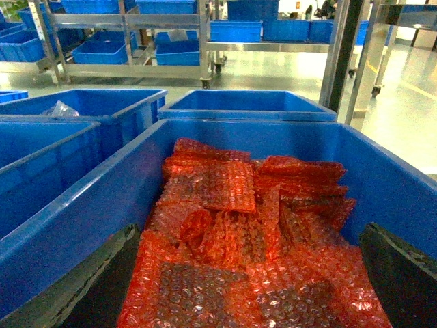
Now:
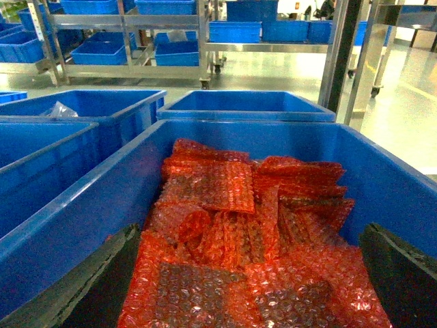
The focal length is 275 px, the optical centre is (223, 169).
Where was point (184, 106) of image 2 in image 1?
[184, 106]
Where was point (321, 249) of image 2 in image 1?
[323, 248]
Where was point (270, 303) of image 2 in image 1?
[271, 303]
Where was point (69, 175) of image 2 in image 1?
[70, 174]
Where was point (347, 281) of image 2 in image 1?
[349, 280]
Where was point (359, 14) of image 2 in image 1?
[360, 13]
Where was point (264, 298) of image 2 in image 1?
[265, 297]
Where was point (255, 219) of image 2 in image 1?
[256, 219]
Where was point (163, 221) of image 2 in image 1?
[164, 221]
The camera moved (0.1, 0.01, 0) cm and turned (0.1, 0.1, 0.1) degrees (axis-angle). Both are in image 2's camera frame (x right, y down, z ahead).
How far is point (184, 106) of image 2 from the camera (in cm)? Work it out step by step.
Same point in image 1: (184, 106)
Lens distortion: small
Corrected for the turn = (184, 106) rotated by (-0.1, -0.1, -0.1) degrees = (183, 107)
Disparity in x = 183 - 184 = -1 px, too small to triangulate
Depth: about 78.4 cm
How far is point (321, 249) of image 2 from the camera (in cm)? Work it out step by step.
Same point in image 1: (323, 248)
Lens distortion: small
Corrected for the turn = (323, 248) rotated by (-0.1, -0.1, -0.1) degrees = (323, 248)
Disparity in x = 323 - 321 = 2 px, too small to triangulate
Depth: about 27.6 cm
